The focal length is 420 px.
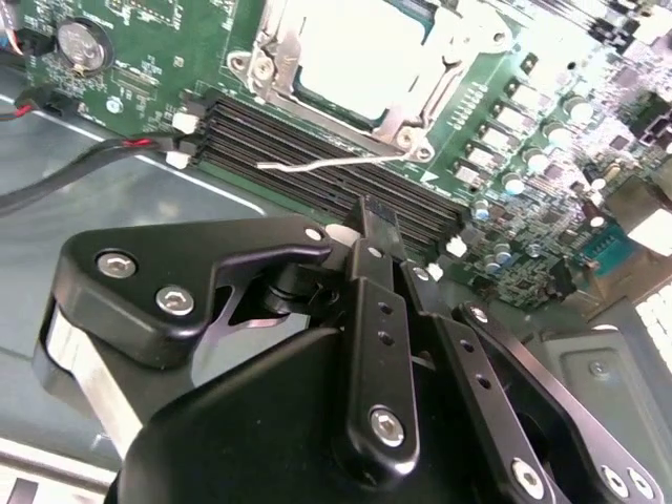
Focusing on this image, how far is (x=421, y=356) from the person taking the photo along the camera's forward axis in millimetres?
98

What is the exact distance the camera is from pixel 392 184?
0.206 meters

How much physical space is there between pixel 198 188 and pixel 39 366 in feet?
0.479

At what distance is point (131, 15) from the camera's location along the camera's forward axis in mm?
176

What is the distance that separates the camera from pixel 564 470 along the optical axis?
3.32 inches

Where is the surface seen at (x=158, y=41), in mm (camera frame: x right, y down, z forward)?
(-78, -92, 181)

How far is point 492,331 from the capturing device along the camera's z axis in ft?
0.373

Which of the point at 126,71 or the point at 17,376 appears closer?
the point at 17,376

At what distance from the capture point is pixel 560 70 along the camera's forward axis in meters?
0.165

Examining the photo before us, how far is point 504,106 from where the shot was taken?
173 millimetres

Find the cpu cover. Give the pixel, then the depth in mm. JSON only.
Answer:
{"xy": [446, 54], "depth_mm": 163}

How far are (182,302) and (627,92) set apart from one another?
19.0 centimetres

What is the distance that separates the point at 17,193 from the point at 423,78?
159 millimetres

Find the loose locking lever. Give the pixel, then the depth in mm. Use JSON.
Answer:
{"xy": [316, 164], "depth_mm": 205}

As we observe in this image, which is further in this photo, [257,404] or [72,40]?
[72,40]

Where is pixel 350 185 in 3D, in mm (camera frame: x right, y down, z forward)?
(8, -33, 212)

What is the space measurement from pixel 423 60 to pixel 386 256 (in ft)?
0.291

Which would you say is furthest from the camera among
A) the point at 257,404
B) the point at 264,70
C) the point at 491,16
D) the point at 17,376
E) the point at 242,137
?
the point at 242,137

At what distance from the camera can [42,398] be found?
125 millimetres
